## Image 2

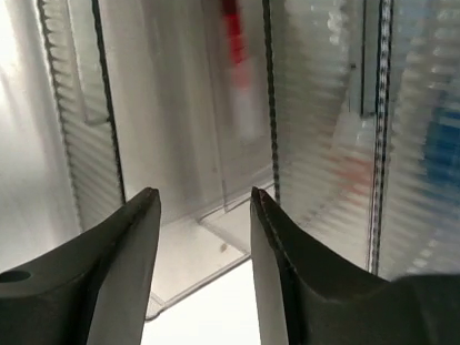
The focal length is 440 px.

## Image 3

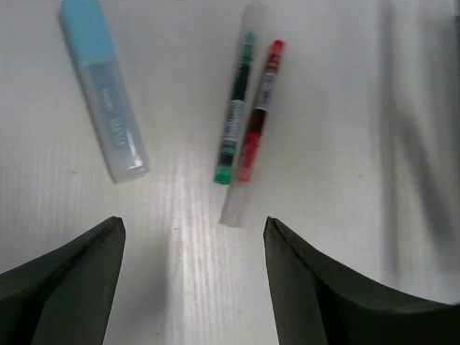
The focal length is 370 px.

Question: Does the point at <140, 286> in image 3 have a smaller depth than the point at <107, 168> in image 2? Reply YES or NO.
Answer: NO

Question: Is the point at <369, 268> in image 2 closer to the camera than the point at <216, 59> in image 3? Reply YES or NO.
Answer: YES

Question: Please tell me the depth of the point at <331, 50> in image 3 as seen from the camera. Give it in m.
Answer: 0.300

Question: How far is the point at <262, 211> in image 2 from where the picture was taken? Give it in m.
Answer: 0.121

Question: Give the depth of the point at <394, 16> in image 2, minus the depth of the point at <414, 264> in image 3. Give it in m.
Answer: -0.165

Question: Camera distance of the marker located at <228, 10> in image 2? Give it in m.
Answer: 0.215

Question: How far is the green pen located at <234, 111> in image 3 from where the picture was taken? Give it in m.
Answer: 0.255

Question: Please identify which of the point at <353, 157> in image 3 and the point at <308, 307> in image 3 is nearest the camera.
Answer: point at <308, 307> in image 3

